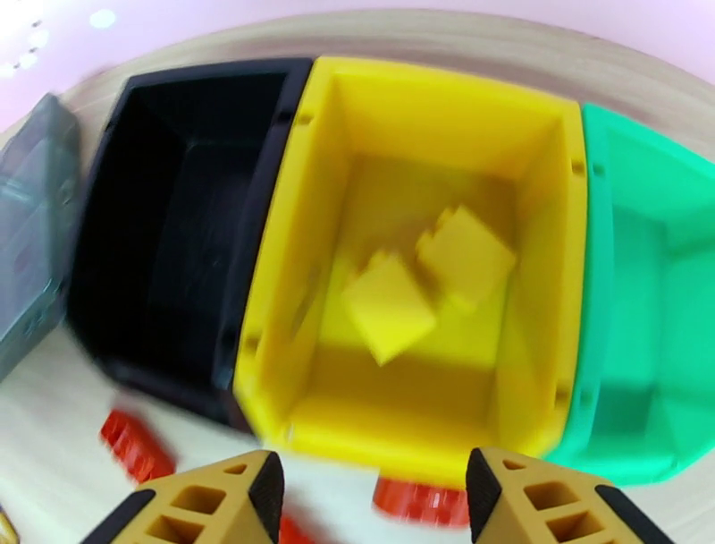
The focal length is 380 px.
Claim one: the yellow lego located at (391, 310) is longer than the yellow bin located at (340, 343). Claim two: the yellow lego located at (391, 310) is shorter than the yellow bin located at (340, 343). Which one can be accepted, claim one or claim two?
Claim two.
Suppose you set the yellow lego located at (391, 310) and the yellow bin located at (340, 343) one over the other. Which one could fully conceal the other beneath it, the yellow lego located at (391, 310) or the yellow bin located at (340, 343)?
The yellow bin.
